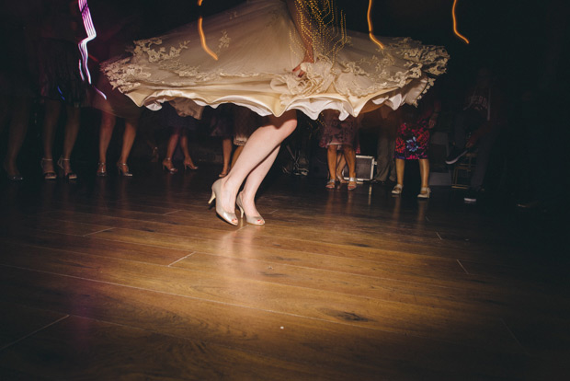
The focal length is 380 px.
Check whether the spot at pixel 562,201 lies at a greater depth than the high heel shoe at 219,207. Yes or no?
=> Yes.
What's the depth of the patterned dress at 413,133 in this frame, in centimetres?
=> Roughly 312.0 centimetres.
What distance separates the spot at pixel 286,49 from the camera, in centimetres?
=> Roughly 162.1 centimetres.
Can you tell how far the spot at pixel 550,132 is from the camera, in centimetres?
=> Roughly 279.9 centimetres.
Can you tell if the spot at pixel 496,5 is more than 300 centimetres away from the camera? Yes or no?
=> Yes.
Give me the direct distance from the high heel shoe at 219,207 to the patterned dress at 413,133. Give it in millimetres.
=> Roughly 2072 millimetres.
